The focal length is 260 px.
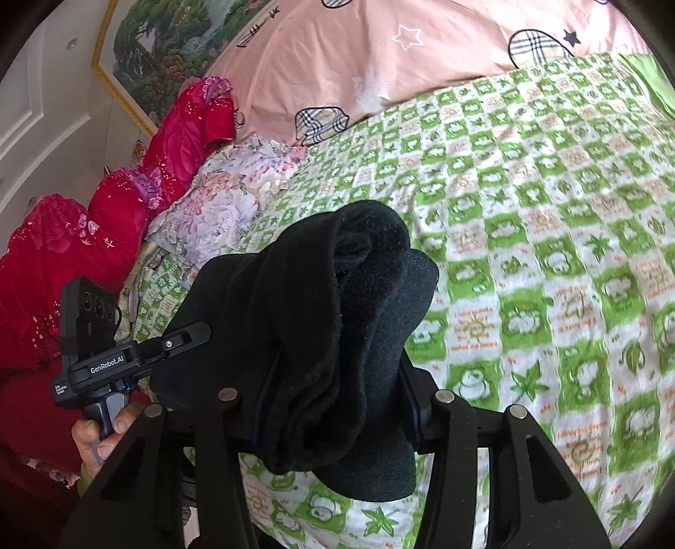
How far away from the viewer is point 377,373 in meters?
0.092

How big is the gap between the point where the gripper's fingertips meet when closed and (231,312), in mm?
72

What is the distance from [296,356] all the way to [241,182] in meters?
0.619

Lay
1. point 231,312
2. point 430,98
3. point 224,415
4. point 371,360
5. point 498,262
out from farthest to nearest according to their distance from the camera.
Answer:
point 430,98, point 498,262, point 231,312, point 371,360, point 224,415

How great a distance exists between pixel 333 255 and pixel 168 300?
0.605 m

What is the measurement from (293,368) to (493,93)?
0.503m

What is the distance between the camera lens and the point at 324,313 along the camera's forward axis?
84mm

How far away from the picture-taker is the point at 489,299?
170 millimetres

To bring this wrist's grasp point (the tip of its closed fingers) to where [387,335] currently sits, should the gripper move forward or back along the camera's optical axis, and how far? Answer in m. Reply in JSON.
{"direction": "back", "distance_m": 0.030}

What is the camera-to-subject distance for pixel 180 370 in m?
0.175

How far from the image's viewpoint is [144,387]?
426 millimetres

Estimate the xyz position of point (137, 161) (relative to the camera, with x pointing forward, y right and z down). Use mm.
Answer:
(1337, -1436, -847)

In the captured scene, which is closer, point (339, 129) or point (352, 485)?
point (352, 485)

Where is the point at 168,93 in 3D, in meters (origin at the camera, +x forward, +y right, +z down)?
(0.822, -0.810, -0.903)

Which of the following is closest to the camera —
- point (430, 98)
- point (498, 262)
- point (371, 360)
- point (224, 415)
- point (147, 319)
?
point (224, 415)

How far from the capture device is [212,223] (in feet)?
1.840

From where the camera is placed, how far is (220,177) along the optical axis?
60.0 centimetres

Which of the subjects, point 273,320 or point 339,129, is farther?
point 339,129

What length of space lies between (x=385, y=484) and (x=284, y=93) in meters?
0.712

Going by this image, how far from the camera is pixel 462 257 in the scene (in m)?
0.210

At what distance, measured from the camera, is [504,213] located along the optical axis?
20.8cm

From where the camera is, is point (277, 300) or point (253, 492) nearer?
point (277, 300)

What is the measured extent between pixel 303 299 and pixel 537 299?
0.163 metres

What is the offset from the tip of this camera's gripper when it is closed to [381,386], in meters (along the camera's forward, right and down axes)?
(-0.039, 0.016, 0.004)

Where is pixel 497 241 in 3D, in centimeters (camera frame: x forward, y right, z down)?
(19.6, 14.4, -3.3)

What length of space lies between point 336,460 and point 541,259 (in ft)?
0.646

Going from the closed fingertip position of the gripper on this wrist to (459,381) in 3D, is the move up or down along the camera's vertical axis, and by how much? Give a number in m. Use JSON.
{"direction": "down", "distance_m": 0.033}
